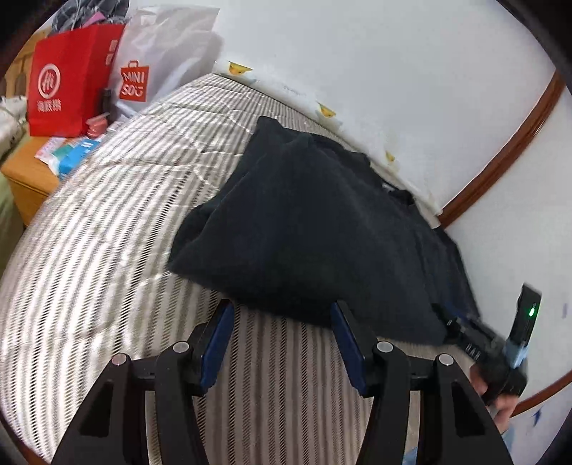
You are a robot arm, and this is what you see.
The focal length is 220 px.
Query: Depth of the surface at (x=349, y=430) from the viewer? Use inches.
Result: Approx. 4.3 inches.
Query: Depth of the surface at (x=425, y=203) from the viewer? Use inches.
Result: Approx. 25.0 inches.
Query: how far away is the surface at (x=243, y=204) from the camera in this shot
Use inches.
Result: Approx. 5.3 inches.
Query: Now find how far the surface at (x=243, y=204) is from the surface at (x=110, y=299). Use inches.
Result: Approx. 3.8 inches.
